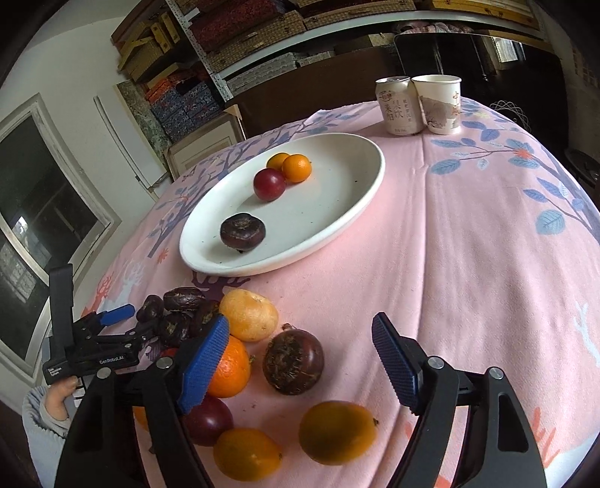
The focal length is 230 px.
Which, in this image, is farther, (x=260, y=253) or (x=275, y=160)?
(x=275, y=160)

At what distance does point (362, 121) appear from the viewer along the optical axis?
0.380 m

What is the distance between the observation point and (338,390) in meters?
0.120

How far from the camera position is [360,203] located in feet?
0.545

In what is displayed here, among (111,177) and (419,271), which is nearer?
(419,271)

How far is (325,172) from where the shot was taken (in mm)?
279

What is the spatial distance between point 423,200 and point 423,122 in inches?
7.39

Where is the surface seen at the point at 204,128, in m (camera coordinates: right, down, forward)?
(-0.559, -0.738, 1.108)

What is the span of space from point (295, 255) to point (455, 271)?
115 mm

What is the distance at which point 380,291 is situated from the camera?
0.505 feet

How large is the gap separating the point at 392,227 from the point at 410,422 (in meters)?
0.151

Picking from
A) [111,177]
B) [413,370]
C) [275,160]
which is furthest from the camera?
[111,177]

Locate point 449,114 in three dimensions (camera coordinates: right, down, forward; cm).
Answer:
(20.1, -19.2, 22.2)

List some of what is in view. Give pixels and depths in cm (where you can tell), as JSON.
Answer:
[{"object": "red fruit", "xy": [269, 184], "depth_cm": 26.1}, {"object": "white oval plate", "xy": [371, 180]}, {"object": "drink can", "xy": [397, 107], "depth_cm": 25.9}, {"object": "grey sleeve", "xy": [35, 423]}, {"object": "paper cup", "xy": [441, 103], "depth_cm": 21.4}]

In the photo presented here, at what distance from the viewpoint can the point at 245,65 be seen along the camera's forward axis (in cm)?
85.5

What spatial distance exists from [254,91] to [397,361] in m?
1.291

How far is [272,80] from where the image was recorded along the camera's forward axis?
90.6cm

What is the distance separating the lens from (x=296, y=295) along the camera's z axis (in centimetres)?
18.3
